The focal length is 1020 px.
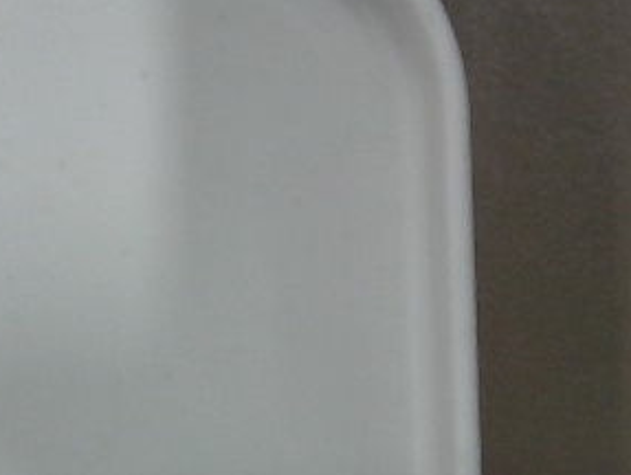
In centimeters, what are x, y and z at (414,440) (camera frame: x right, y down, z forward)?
(1.4, 2.9, 14.3)

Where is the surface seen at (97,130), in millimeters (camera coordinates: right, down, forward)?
(-30, -15, 142)

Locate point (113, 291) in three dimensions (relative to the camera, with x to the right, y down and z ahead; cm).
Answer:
(-2.8, 0.8, 14.4)

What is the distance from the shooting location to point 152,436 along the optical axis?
14.6 cm

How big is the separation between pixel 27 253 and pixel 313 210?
4.1 centimetres

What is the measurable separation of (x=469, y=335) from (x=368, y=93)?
0.036 meters

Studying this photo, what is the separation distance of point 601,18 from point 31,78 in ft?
0.257

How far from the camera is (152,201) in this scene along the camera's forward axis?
14.2 cm

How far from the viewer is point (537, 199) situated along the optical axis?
140mm

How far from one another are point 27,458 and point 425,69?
7.9 cm

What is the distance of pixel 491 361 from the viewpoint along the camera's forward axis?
0.144 meters

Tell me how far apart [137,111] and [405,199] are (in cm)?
3.9

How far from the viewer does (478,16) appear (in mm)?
137

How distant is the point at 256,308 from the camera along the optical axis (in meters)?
0.142

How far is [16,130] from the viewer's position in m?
0.143

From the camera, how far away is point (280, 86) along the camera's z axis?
0.139 meters

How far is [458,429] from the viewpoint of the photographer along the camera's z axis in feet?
0.460
